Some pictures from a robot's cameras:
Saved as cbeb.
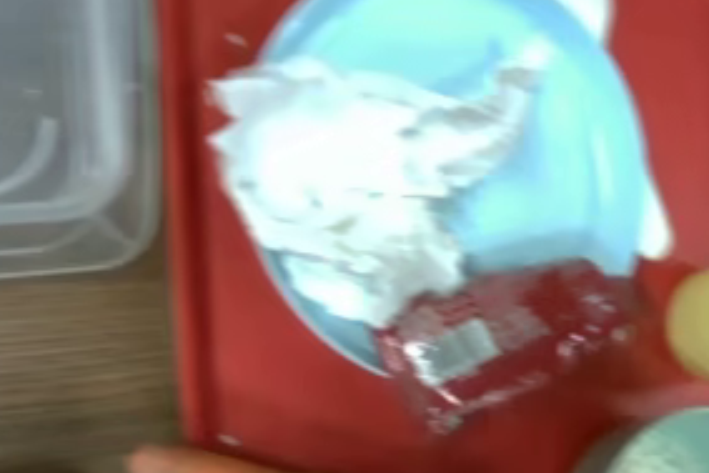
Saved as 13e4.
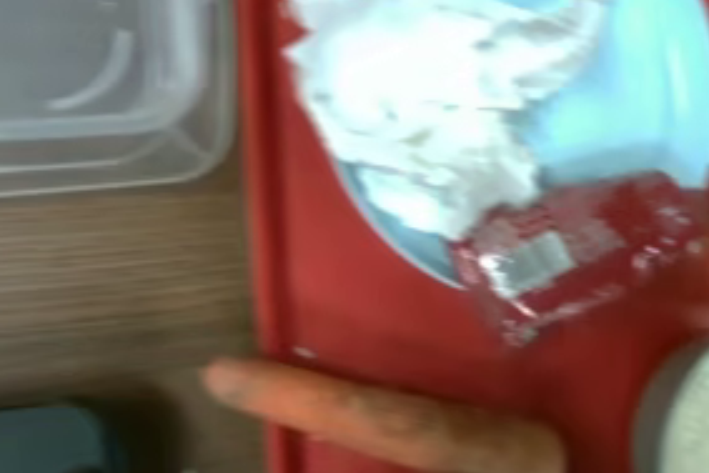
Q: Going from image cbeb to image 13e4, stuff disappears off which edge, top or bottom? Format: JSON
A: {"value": "top"}
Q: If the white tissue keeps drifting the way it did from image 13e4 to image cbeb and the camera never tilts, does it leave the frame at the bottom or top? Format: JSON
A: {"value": "bottom"}
